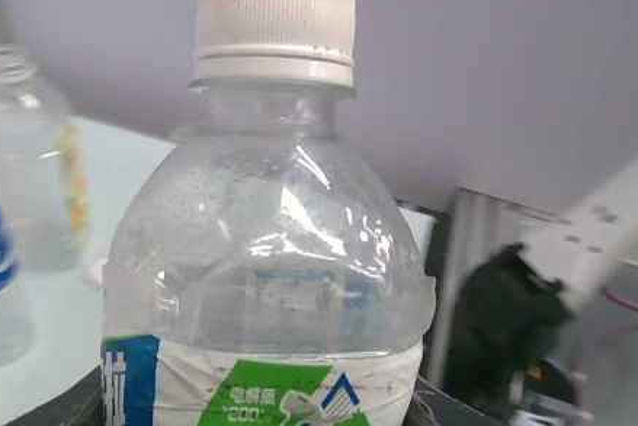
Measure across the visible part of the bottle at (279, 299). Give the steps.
Physical size ≈ 6.2 cm
Edges: (105, 299), (433, 299)
Size in the image = 433 - 105 = 328 px
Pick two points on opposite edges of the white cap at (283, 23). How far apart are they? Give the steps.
Physical size ≈ 2.9 cm
Edges: (196, 22), (353, 25)
Size in the image = sqrt((353 - 196)^2 + (25 - 22)^2) = 157 px
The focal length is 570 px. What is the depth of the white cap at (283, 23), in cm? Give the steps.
Distance from the camera = focal length * physical size / size in the image = 570 * 2.9 / 157 = 10.5 cm
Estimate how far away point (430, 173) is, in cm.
78.4
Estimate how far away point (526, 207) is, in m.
0.77
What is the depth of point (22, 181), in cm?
52.8
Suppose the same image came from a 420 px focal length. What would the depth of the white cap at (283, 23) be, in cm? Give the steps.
Distance from the camera = focal length * physical size / size in the image = 420 * 2.9 / 157 = 7.8 cm
